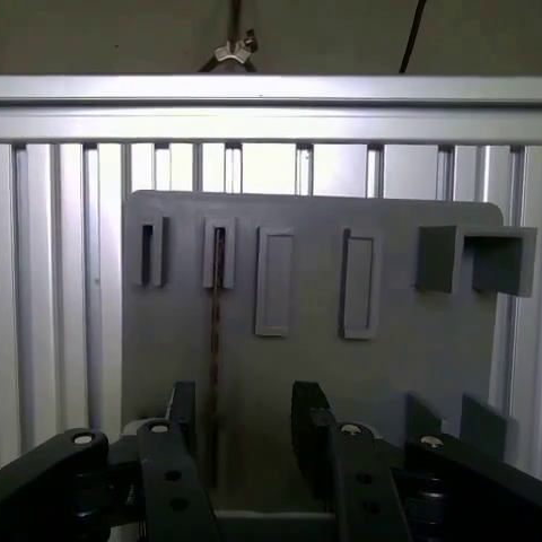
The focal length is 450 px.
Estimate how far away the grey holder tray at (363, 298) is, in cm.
25.1
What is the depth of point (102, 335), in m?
0.254
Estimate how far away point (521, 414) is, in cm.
25.6
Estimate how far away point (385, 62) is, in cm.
97.1
